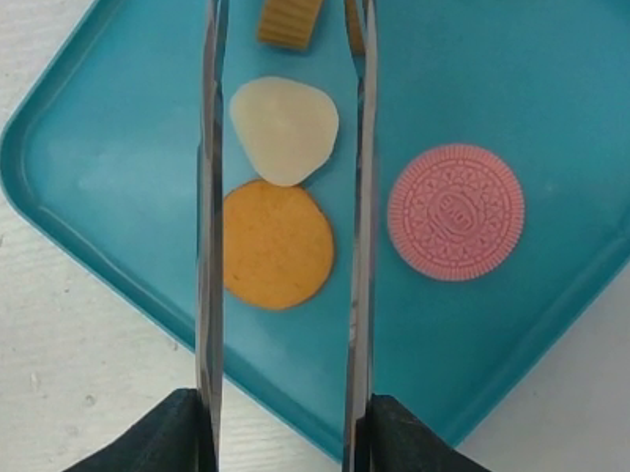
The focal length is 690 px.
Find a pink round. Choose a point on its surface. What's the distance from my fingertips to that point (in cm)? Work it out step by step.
Where the fingertips would meet: pixel (280, 405), depth ≈ 14.9 cm
Pink round: pixel (455, 211), depth ≈ 22.4 cm
Forward = object depth − fingertip depth = 22.4 − 14.9 = 7.5 cm
Right of the fingertips ≈ 5.6 cm
Down from the fingertips ≈ -5.4 cm
Distance = √(forward² + right² + down²) = √(7.5² + 5.6² + (-5.4)²) = 10.8 cm
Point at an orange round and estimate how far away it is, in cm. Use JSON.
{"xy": [277, 244], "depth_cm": 22.7}
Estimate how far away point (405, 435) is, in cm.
11.2
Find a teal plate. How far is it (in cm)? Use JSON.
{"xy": [577, 87], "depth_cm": 22.4}
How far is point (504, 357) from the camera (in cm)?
23.9
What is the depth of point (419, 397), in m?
0.24
